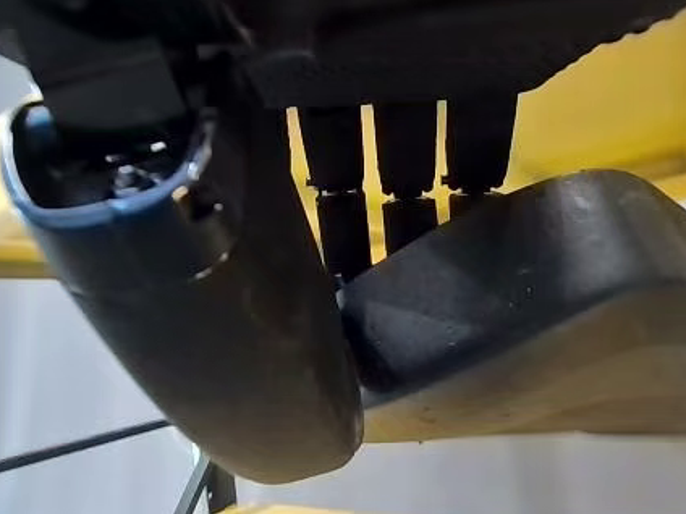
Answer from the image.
Q1. Along the viewing direction, how far away is pixel (379, 293) (mm)? No need to be exact.
A1. 105 mm

Q2. camera to pixel (262, 358) distance pls
(in mm) No need to be exact.
A2. 74 mm

Q3. Say which is more distant from the camera: pixel (466, 251) or pixel (515, 7).
A3. pixel (466, 251)

Q4. How far does pixel (303, 15) lie from the point of view of this shot (mm)? No need to be exact.
A4. 55 mm

Q5. What depth does the camera see pixel (225, 464) at (mm)? No need to be exact.
A5. 90 mm

Q6. If I'm looking through this camera, how far away is pixel (313, 382) (mm)? No need to be exact.
A6. 81 mm

